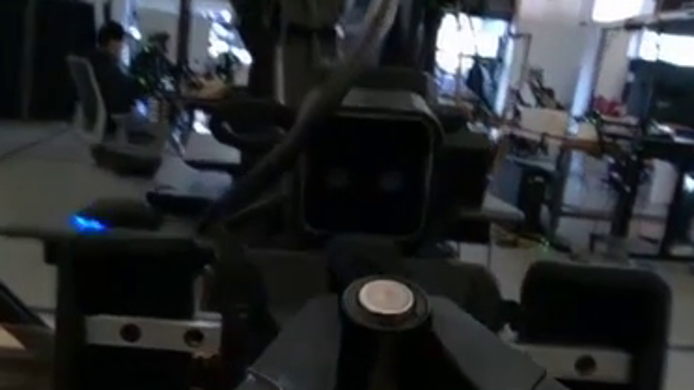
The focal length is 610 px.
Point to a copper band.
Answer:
(385,301)

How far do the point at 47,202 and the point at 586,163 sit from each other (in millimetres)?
3977

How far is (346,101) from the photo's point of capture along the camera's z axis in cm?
20.8

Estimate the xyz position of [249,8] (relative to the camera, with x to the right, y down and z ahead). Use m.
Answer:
(-0.072, -0.135, 0.442)

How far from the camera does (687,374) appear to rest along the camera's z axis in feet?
9.204

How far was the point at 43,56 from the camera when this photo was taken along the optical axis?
200.19 inches

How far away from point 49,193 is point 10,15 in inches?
87.93

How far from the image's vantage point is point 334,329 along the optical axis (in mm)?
90

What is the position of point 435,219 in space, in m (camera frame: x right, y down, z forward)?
(0.031, 0.009, 0.217)

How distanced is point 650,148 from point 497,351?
4737 millimetres

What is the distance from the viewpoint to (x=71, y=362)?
17.5cm

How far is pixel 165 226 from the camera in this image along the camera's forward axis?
90.2 cm

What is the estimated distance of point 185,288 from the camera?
0.185 metres

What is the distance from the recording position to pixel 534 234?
491.2 centimetres

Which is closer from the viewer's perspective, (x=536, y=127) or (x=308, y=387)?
(x=308, y=387)

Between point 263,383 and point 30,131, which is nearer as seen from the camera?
point 263,383

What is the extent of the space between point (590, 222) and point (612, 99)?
44.52 inches

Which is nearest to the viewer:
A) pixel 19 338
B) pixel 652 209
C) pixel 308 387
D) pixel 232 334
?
pixel 308 387
